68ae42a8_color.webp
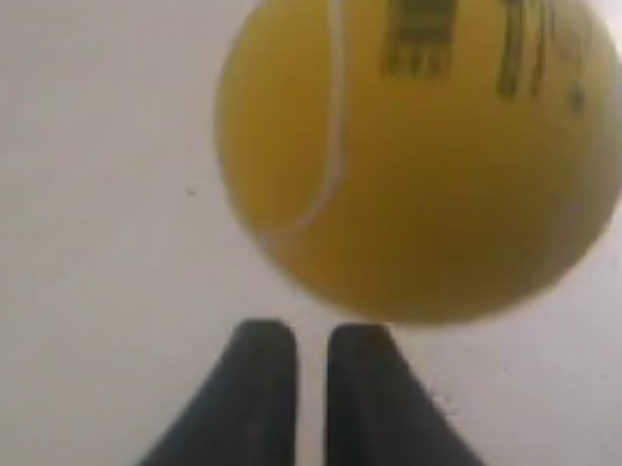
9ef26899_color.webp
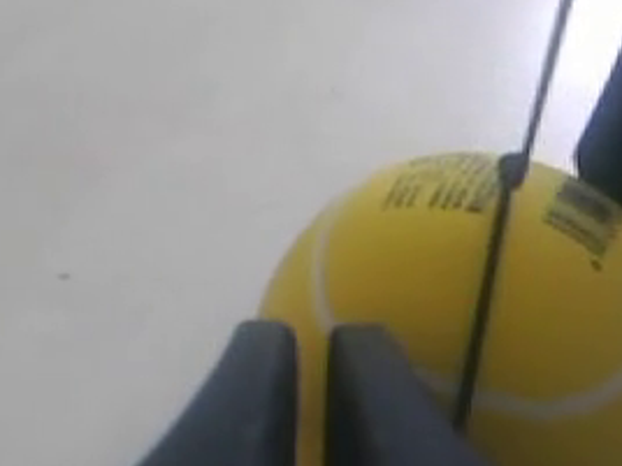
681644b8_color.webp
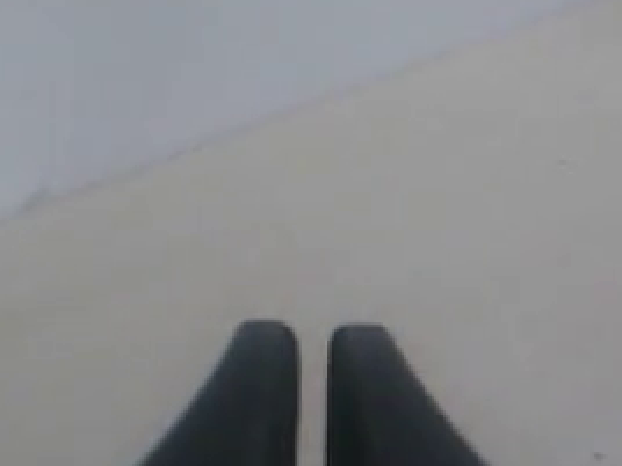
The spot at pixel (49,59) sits 62.4 cm from the camera.
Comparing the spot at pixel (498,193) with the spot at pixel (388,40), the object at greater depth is the spot at pixel (388,40).
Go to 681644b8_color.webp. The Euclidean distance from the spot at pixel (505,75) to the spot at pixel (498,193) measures 16.8 cm.
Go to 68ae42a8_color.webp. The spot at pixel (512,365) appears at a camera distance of 38.8 cm.
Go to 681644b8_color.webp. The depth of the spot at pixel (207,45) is 69.2 cm.
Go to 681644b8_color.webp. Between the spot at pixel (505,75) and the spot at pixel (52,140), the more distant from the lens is the spot at pixel (505,75).
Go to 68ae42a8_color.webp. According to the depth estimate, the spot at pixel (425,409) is 9.7 cm from the camera.
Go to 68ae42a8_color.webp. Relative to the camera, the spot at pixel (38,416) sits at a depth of 34.0 cm.
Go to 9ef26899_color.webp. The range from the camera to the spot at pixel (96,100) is 50.9 cm.
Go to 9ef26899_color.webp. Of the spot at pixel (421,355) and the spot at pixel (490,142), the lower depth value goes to the spot at pixel (421,355).
